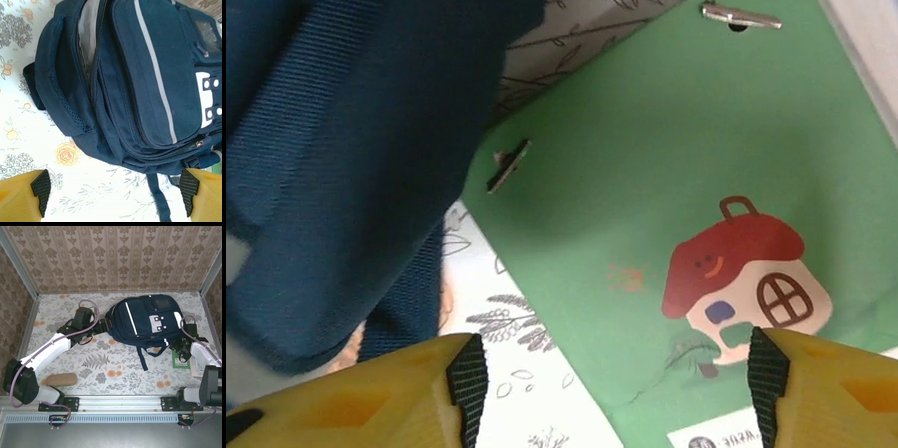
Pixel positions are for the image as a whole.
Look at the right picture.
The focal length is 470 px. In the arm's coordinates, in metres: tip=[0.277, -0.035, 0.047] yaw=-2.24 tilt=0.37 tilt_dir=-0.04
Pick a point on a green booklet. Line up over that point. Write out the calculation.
Green booklet: at (704, 163)
Going straight down, the gripper lands at: (634, 310)
Offset right in the image ≈ 0.016 m
Offset up in the image ≈ 0.036 m
Image right, in the arm's axes = (cos(yaw), sin(yaw)) = (cos(-2.24), sin(-2.24)) = (-0.620, -0.784)
Image up, in the arm's axes = (-sin(yaw), cos(yaw)) = (0.784, -0.620)
Move = offset right × image right + offset up × image up = 0.016 × (-0.620, -0.784) + 0.036 × (0.784, -0.620) = (0.018, -0.035) m
New position = tip + move = (0.277, -0.035) + (0.018, -0.035) = (0.295, -0.070) m
Length of the move = √(0.018² + (-0.035)²) = 0.039 m
Lined up already (within 0.02 m)? 0.039 ≥ 0.02, so no
